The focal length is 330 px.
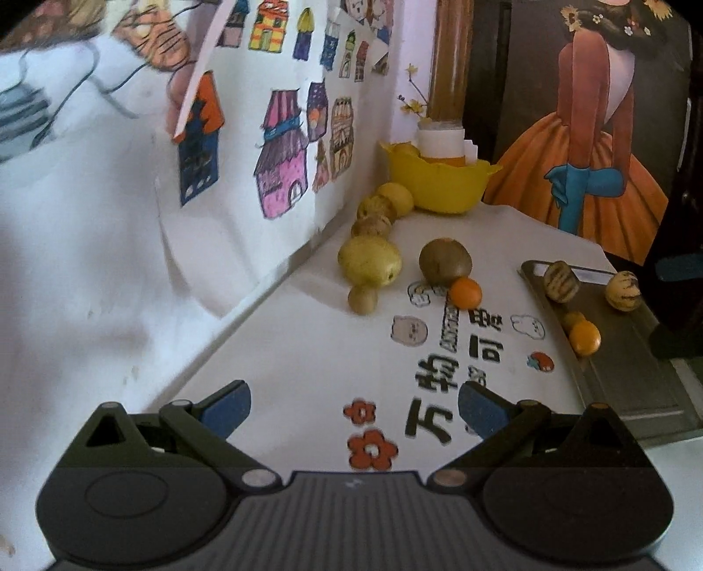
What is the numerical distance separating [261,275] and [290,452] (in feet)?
0.44

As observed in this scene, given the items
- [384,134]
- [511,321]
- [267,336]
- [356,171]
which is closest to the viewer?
[267,336]

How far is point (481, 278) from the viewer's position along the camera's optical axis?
14.77 inches

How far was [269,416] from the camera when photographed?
19.6 cm

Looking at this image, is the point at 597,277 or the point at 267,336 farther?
the point at 597,277

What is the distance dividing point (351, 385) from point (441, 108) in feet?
1.93

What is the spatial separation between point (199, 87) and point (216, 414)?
6.83 inches

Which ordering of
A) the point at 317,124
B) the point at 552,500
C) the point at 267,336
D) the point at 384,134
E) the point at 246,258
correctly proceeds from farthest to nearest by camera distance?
the point at 384,134 > the point at 317,124 > the point at 267,336 > the point at 246,258 > the point at 552,500

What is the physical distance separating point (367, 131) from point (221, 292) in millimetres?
372

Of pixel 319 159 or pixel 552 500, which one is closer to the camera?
pixel 552 500

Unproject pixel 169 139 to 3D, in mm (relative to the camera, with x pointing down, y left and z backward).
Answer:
(-91, 102, -142)

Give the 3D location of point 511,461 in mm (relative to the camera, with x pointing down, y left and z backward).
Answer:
(36, -36, -63)

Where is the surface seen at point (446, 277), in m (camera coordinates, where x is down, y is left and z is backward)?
(-0.027, -0.093, -0.322)

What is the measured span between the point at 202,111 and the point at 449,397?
0.830 ft

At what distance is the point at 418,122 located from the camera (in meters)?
0.48

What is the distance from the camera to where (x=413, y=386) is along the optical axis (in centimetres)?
23.1

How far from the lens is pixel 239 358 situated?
232 millimetres

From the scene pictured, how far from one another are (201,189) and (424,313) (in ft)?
0.73

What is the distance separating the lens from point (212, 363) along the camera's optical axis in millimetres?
223

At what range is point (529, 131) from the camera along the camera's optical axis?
0.69m

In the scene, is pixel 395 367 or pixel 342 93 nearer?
pixel 395 367

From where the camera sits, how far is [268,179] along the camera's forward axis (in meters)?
0.25

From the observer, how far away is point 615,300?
0.32m
